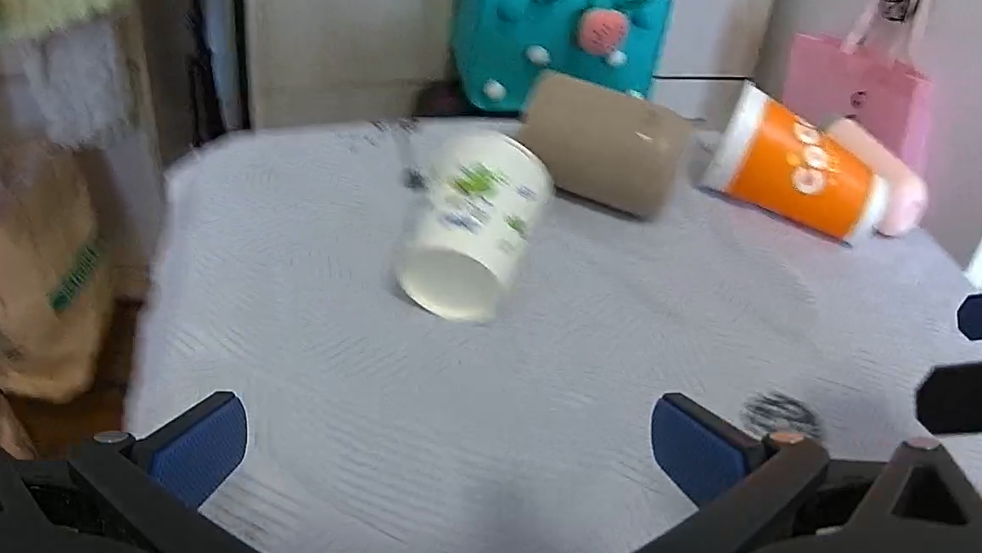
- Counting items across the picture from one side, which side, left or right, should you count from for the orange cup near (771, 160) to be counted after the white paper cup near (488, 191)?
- left
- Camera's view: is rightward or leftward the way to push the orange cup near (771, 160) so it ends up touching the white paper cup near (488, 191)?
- leftward
